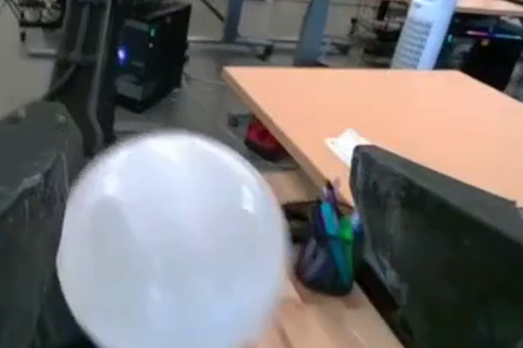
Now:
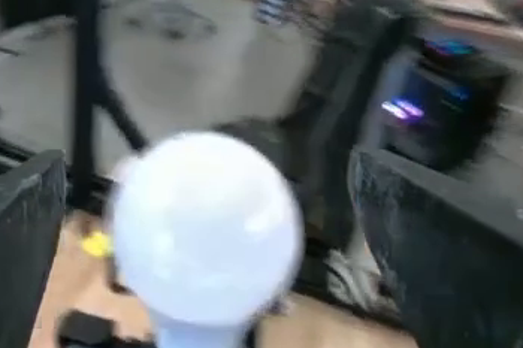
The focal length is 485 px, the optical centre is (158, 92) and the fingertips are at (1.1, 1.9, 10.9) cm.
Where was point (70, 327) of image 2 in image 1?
out of view
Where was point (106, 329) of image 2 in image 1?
out of view
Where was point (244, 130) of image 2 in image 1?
[30, 119]
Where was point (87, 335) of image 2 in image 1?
out of view
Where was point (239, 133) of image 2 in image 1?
[31, 125]
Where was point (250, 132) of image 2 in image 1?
[41, 119]
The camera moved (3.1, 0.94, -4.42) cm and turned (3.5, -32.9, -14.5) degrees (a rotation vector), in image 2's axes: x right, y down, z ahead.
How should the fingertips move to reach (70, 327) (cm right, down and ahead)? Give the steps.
In image 1: out of view, so can't triangulate
Estimated depth ≈ 29.1 cm
Right of the camera = (x - centre x) · depth / focal length = (70 - 158) · 29.1 / 485 = -5.3 cm
Down from the camera = (y - centre y) · depth / focal length = (327 - 92) · 29.1 / 485 = 14.1 cm
From the fingertips = (right, down, depth) - fingertips = (-5.3, 14.1, 29.1) - (1.1, 1.9, 10.9) = (-6.4, 12.2, 18.2) cm
Would the fingertips close on that exact spot? no
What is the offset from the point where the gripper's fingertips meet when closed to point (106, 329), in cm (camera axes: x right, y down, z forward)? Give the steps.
In image 1: out of view, so can't triangulate
Estimated depth ≈ 28.8 cm
Right of the camera = (x - centre x) · depth / focal length = (106 - 158) · 28.8 / 485 = -3.1 cm
Down from the camera = (y - centre y) · depth / focal length = (329 - 92) · 28.8 / 485 = 14.1 cm
From the fingertips = (right, down, depth) - fingertips = (-3.1, 14.1, 28.8) - (1.1, 1.9, 10.9) = (-4.2, 12.2, 17.9) cm
Would the fingertips close on that exact spot? no
